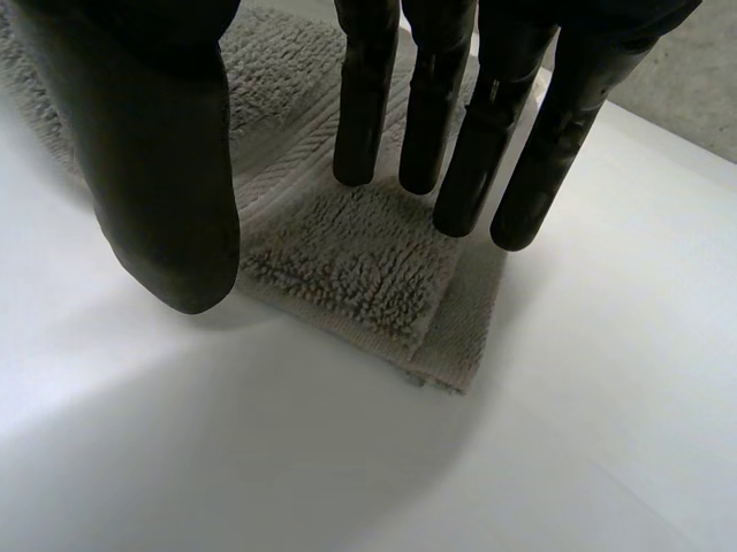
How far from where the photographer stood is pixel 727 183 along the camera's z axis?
442 mm

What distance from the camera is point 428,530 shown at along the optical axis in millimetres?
201

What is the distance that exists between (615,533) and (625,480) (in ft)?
0.09

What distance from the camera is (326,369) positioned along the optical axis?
0.23m

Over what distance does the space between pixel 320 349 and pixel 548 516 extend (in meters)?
0.14

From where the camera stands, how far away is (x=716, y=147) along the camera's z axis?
1.631ft

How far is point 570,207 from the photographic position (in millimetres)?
361

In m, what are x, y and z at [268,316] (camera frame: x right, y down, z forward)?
(-0.051, 0.024, 0.244)

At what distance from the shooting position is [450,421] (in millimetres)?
232

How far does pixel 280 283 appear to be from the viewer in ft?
0.81

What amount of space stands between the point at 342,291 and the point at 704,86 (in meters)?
0.50

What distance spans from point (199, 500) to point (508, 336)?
0.18m

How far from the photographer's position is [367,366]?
240 mm

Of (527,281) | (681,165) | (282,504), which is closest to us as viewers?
(282,504)

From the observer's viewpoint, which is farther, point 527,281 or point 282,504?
point 527,281

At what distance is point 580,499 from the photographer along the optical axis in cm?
22.4

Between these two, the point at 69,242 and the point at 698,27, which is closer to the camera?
the point at 69,242

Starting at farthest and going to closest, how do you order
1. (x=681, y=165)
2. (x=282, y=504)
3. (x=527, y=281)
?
(x=681, y=165) > (x=527, y=281) > (x=282, y=504)

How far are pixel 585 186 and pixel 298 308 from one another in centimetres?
27.9

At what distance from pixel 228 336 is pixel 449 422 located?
12.2 centimetres

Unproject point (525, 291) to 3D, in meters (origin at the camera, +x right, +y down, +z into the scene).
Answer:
(0.105, 0.013, 0.296)

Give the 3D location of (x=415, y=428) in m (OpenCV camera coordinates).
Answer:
(0.025, 0.078, 0.226)

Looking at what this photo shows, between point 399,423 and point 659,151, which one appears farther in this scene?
point 659,151
